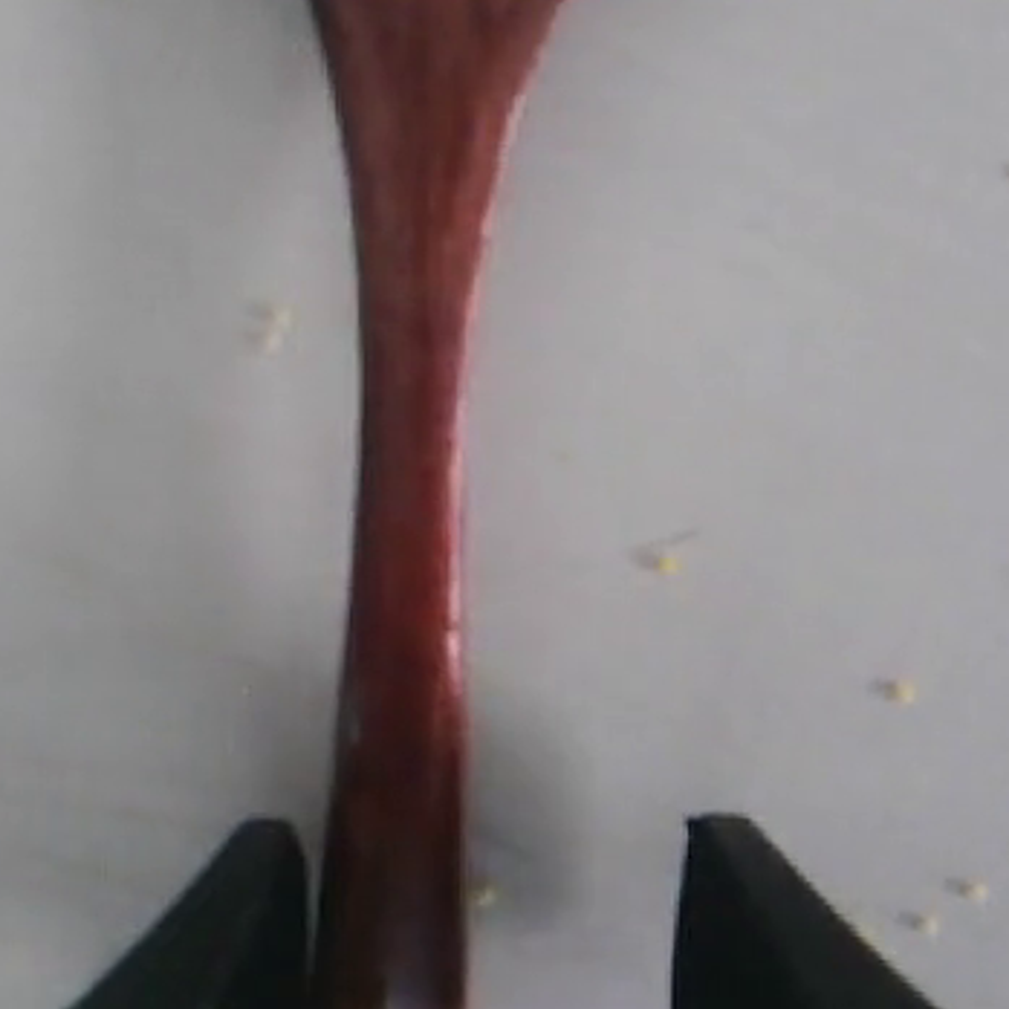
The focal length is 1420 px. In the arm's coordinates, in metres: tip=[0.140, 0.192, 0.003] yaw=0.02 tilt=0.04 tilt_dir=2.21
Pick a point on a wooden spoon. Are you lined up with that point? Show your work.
Wooden spoon: pixel (435, 4)
Spot straight below the gripper: (500, 846)
Gap right in the picture ~ -0.007 m
Gap up in the picture ~ 0.072 m
Picture right, in the arm's axes = (cos(yaw), sin(yaw)) = (cos(0.02), sin(0.02)) = (1.000, 0.020)
Picture up, in the arm's axes = (-sin(yaw), cos(yaw)) = (-0.020, 1.000)
Move = gap right * picture right + gap up * picture up = -0.007 * (1.000, 0.020) + 0.072 * (-0.020, 1.000) = (-0.008, 0.072) m
Target = tip + move = (0.140, 0.192) + (-0.008, 0.072) = (0.132, 0.264) m
Distance to move = sqrt((-0.008)**2 + 0.072**2) = 0.072 m
Lined up (within 0.02 m)? 0.072 >= 0.02, so no
